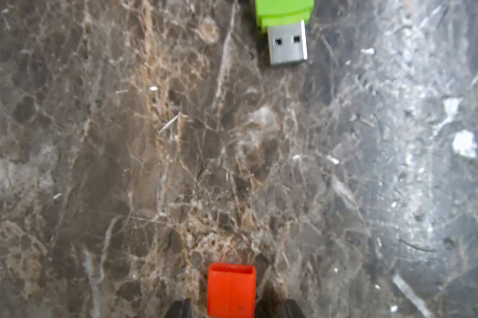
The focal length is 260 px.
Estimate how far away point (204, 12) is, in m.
0.09
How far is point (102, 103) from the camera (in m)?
0.10
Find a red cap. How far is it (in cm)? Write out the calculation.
Pixel: (230, 297)
Endpoints: (207, 290), (254, 292)
Size in the image = √((254 - 207)² + (292 - 290)²) = 47 px
Real size ≈ 1.6 cm
Distance from the camera = focal length · real size / size in the image = 260 · 1.6 / 47 = 8.9 cm
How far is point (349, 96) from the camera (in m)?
0.09
